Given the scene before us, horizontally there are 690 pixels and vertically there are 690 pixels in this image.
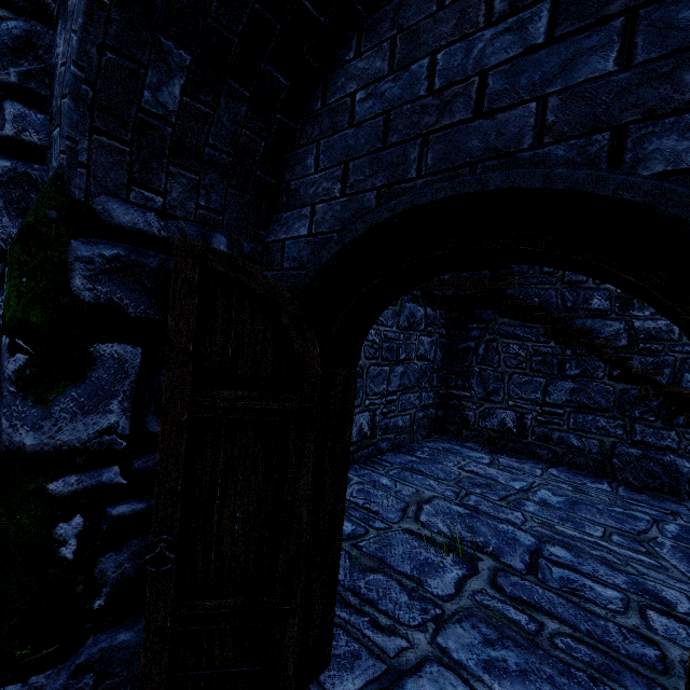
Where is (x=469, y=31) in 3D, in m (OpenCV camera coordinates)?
(0.53, -1.34, 1.48)

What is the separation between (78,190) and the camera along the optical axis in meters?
1.56

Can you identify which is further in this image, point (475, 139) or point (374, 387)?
point (374, 387)

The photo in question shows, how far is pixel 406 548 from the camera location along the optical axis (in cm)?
380

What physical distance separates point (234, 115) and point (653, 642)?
4.95 m

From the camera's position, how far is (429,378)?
8094 millimetres

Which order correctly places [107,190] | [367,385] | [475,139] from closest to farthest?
[475,139] < [107,190] < [367,385]

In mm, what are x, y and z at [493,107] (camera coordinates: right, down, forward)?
(603, -967, 1403)

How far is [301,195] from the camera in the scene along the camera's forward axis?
212 cm

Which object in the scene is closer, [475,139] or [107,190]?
[475,139]

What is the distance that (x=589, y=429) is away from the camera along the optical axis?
6848 mm

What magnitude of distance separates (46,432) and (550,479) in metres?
7.28

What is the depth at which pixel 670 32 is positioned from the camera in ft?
3.50

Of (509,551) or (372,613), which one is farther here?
(509,551)

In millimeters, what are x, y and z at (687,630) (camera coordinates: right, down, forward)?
(2967, 2472, 2990)

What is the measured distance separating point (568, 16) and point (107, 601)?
3.30m

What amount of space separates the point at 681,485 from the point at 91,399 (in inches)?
337

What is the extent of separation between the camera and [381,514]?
4469mm

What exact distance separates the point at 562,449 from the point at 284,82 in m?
7.96

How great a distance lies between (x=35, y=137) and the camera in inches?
83.4

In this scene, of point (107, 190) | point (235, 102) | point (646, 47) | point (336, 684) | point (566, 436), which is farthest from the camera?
point (566, 436)

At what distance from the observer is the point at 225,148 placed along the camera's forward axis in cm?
198

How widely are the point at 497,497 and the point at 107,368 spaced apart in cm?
552
